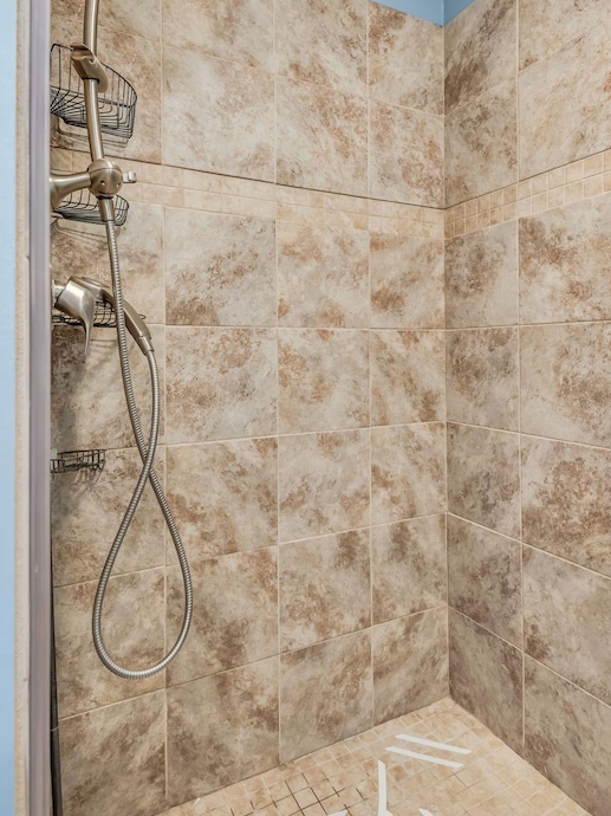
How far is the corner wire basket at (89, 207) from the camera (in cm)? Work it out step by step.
Edge pixels: (54, 208), (125, 221)
Actual size ≈ 16.3 cm
Apparent size = √((125 - 54)² + (221 - 208)²) = 72 px
Focal length ≈ 530 px
Distance from the camera = focal length · actual size / apparent size = 530 · 16.3 / 72 = 120.0 cm
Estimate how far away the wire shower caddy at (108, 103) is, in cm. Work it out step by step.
Edge pixels: (52, 44), (129, 139)
Actual size ≈ 28.0 cm
Apparent size = √((129 - 52)² + (139 - 44)²) = 122 px
Distance from the camera = focal length · actual size / apparent size = 530 · 28.0 / 122 = 121.6 cm
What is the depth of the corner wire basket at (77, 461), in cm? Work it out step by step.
Edge pixels: (50, 462), (105, 460)
Actual size ≈ 12.4 cm
Apparent size = √((105 - 50)² + (462 - 460)²) = 55 px
Distance from the camera = focal length · actual size / apparent size = 530 · 12.4 / 55 = 119.5 cm
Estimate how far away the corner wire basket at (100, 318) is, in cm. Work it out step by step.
Edge pixels: (52, 313), (115, 315)
Actual size ≈ 13.8 cm
Apparent size = √((115 - 52)² + (315 - 313)²) = 63 px
Distance from the camera = focal length · actual size / apparent size = 530 · 13.8 / 63 = 116.1 cm
